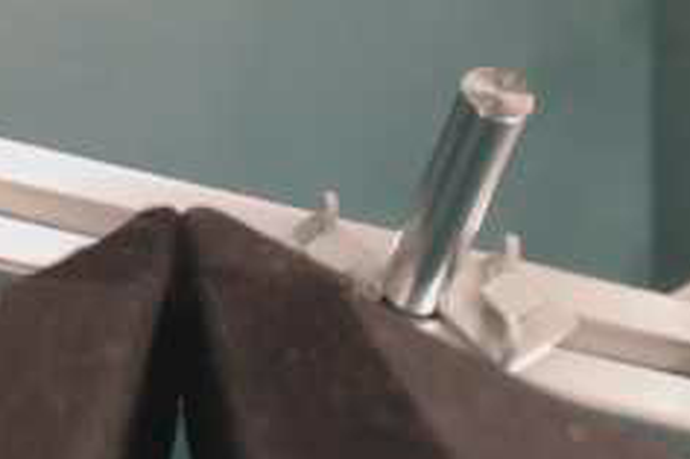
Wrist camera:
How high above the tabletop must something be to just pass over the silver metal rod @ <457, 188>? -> 0.081 metres
